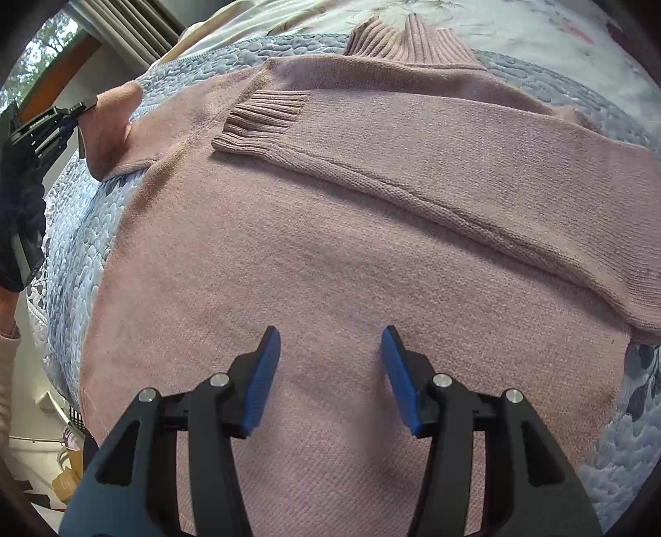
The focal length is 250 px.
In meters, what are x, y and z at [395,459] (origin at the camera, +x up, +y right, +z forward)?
(-0.098, 0.033, 0.102)

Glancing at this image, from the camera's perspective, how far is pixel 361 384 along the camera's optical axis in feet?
0.398

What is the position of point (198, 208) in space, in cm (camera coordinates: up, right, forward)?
(5.3, -11.2, 18.9)

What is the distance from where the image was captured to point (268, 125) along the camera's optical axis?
7.98 inches

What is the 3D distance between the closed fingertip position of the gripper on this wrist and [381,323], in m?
0.027

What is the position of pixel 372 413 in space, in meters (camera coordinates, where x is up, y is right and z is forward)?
(-0.073, 0.021, 0.115)

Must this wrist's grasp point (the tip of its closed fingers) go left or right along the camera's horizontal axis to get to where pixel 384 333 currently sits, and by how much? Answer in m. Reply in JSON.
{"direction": "right", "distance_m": 0.025}

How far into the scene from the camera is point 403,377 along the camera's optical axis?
0.084m

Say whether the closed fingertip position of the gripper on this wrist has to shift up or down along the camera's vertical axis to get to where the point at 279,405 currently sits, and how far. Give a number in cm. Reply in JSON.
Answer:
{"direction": "down", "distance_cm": 4.0}

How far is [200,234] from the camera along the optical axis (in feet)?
0.590

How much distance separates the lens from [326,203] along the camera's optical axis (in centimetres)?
16.4

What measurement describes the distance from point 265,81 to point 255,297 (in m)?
0.250

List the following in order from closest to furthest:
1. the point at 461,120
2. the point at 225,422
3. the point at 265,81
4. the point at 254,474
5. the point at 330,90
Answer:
the point at 225,422, the point at 254,474, the point at 461,120, the point at 330,90, the point at 265,81

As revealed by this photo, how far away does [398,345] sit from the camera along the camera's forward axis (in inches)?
3.95

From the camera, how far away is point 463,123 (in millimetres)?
152

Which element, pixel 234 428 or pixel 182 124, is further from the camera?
pixel 182 124

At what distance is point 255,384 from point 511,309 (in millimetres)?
129

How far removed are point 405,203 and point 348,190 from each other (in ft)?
0.135

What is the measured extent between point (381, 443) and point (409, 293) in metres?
0.082

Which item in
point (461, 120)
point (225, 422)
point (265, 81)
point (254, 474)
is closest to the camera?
point (225, 422)

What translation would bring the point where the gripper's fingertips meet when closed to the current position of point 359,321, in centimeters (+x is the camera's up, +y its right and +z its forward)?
(1.0, 1.4, 0.4)

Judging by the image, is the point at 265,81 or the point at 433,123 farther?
the point at 265,81

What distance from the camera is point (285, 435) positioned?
12.0cm

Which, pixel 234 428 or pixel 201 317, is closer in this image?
pixel 234 428

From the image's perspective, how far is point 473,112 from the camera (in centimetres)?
15.0

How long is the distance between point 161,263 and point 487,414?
0.770 feet

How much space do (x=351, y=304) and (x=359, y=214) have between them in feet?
0.187
